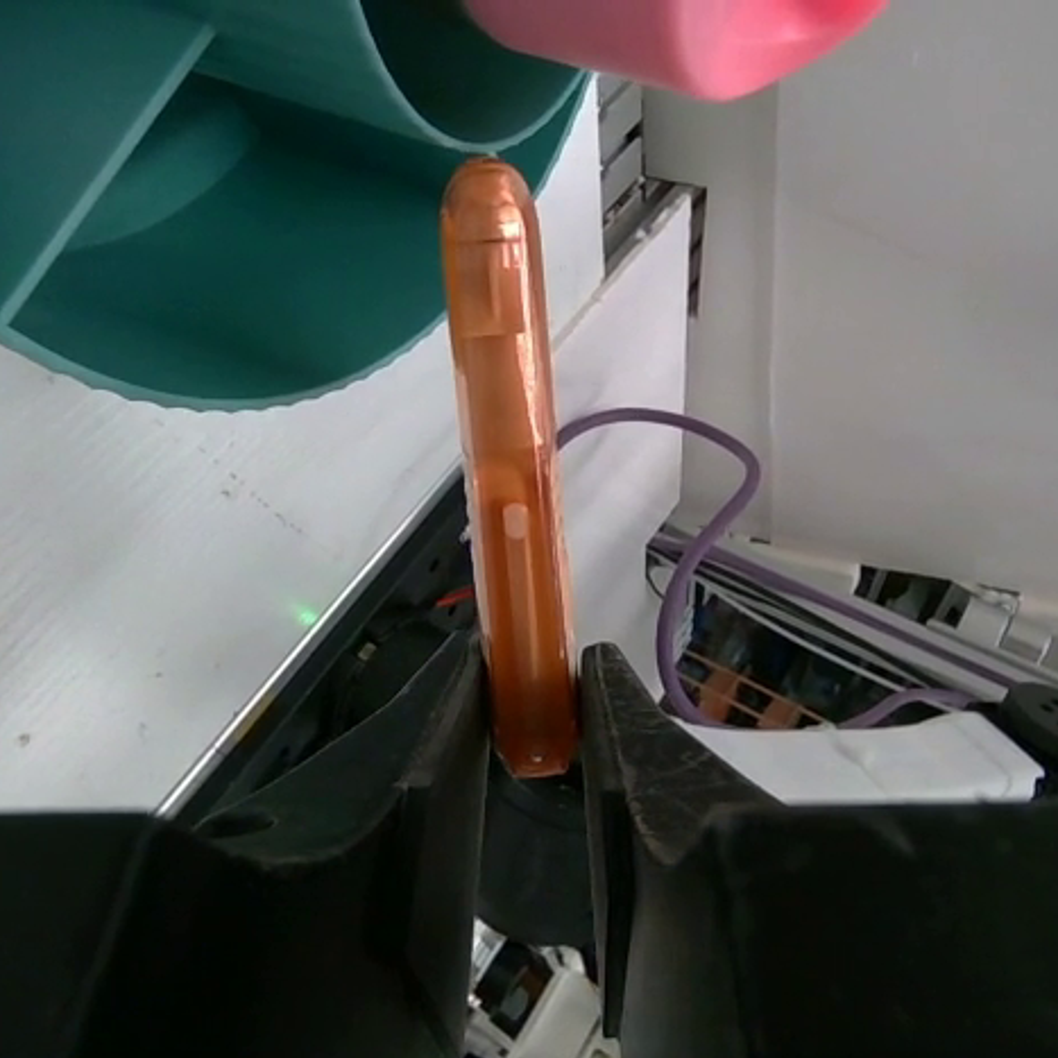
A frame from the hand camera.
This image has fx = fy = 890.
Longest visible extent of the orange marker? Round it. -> 8 cm.
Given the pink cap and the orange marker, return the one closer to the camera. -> The pink cap.
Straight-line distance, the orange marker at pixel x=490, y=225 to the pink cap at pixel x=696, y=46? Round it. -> 3 cm.
